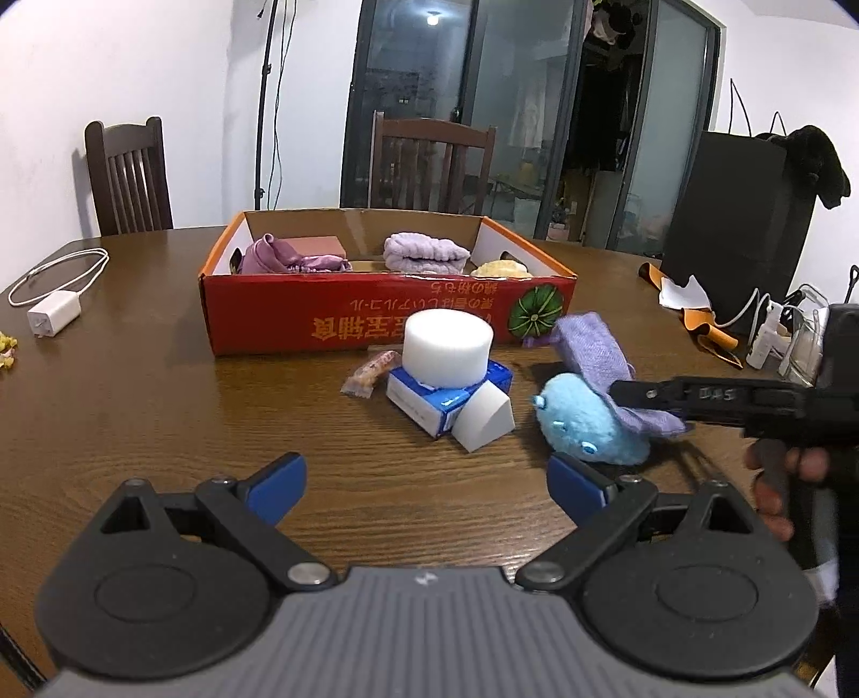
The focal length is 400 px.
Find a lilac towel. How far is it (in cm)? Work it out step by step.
Pixel: (424, 252)
Edge pixels: (383, 250), (469, 258)
Span in pixels = √((469 − 383)² + (258 − 250)²) = 86 px
Physical span ≈ 10.4 cm
Distance = focal length × physical span ÷ span in pixels = 400 × 10.4 ÷ 86 = 48.4 cm
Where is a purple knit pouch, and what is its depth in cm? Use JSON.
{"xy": [596, 354], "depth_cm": 28.3}
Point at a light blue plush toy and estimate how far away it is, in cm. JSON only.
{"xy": [582, 427], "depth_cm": 23.0}
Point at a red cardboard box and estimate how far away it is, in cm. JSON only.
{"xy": [365, 322], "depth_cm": 31.2}
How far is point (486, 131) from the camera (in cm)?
111.9
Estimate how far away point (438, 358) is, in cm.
24.6
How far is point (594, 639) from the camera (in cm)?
4.3
